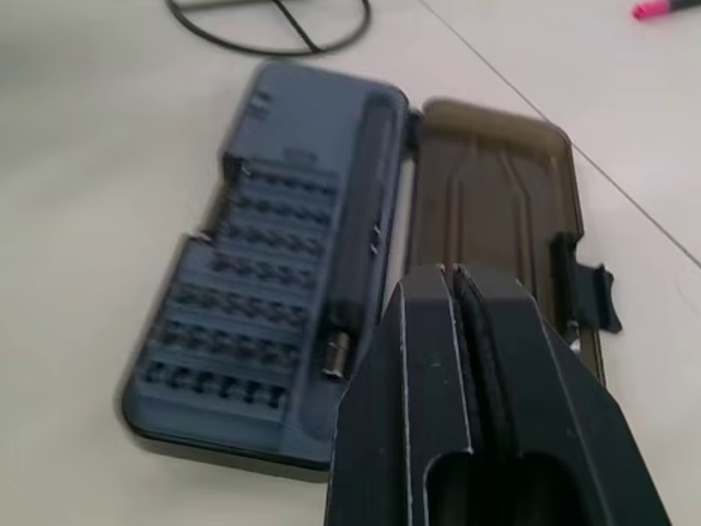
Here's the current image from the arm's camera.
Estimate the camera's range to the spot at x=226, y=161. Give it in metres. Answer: 0.262
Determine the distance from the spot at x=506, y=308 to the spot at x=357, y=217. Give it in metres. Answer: 0.174
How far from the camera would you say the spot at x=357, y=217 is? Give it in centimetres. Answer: 24.5
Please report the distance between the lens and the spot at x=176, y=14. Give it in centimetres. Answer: 35.0
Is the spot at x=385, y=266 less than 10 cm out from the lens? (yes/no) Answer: No.
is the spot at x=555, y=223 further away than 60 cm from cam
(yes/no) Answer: No.
